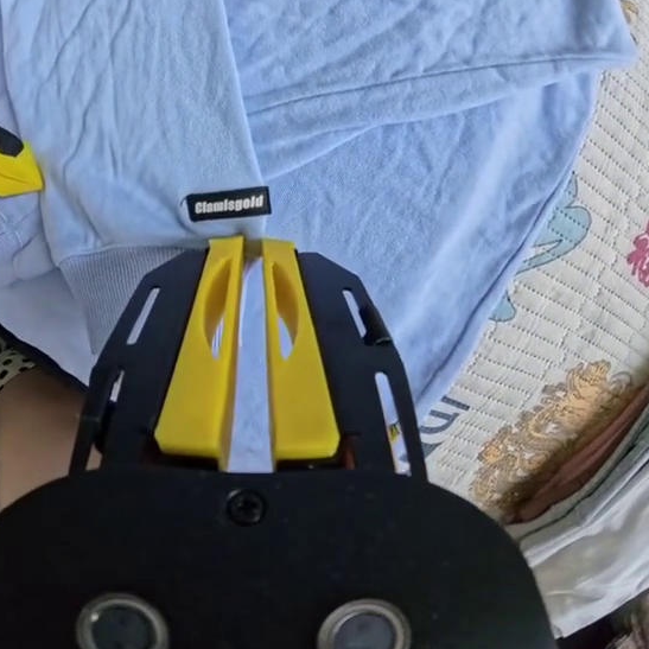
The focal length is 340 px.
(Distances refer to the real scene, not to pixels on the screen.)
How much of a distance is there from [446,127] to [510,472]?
356 millimetres

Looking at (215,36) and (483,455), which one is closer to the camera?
(215,36)

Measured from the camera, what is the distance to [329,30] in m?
0.164

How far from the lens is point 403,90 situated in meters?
0.181

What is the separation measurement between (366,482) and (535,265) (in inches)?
10.71

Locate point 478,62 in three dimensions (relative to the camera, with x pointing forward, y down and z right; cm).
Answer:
(17.1, -16.2, 11.5)

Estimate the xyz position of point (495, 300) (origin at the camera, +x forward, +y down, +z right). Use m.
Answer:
(0.259, -0.014, 0.138)

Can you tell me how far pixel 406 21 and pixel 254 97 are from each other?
0.116 metres

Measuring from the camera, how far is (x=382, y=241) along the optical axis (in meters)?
0.232

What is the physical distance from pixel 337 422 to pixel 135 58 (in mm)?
257

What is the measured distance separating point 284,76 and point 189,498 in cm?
22.9

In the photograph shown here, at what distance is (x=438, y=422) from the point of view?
1.039 feet

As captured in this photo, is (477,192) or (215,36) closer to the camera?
(215,36)

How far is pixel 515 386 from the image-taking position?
303 millimetres

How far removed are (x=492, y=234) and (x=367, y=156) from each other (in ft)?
0.370

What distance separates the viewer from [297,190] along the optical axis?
214 millimetres

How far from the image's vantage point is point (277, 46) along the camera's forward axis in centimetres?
16.9

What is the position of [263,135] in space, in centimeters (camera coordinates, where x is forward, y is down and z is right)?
(19.4, -12.3, -3.6)

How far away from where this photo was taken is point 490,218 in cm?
23.2

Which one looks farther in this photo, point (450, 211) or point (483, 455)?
point (483, 455)

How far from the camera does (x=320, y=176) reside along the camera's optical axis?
0.211 meters
